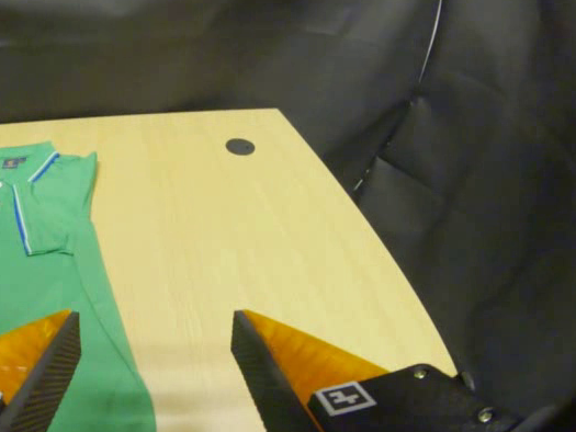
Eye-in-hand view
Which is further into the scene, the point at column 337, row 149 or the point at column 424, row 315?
the point at column 337, row 149
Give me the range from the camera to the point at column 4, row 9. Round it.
36 cm
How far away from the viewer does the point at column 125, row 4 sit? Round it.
46 cm
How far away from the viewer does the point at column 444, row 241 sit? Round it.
90 cm
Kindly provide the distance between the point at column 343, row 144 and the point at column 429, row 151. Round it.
24 cm
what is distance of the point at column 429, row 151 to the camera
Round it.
87 cm
